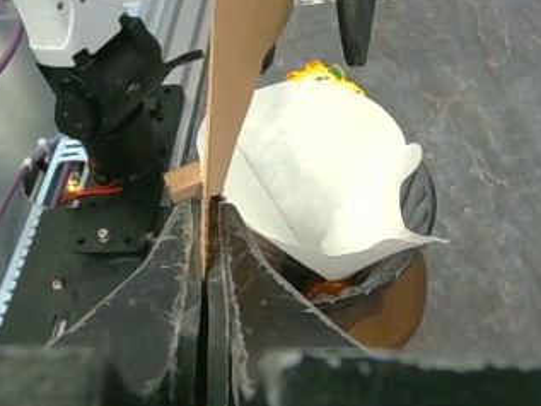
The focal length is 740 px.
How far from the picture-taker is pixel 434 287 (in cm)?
53.2

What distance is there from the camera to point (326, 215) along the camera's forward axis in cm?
30.1

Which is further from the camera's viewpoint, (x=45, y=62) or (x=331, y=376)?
(x=45, y=62)

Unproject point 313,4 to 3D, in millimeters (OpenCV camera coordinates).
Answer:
(44, -212, 774)

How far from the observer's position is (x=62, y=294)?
57.1 cm

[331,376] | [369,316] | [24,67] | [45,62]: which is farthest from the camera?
[24,67]

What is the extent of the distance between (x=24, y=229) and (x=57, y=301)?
92 mm

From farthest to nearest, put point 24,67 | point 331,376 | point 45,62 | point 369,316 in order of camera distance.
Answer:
point 24,67 → point 45,62 → point 369,316 → point 331,376

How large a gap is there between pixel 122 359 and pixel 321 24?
0.708 m

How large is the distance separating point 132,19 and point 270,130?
0.252m

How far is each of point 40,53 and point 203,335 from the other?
1.563 ft

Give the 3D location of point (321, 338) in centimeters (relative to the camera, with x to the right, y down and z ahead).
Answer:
(0.5, 1.4, 8.0)

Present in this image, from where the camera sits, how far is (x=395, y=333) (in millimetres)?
350

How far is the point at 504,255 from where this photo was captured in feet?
1.770

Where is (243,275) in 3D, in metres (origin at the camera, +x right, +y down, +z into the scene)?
(-0.004, 0.010, 0.102)

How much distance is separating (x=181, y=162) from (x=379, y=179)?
14.68 inches

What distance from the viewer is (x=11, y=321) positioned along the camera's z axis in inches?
22.17

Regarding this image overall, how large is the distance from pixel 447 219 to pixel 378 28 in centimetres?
24.7

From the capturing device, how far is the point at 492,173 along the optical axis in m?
0.588

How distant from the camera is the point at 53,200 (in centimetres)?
64.2

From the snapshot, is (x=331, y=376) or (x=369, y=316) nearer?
(x=331, y=376)

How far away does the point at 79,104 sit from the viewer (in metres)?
0.536
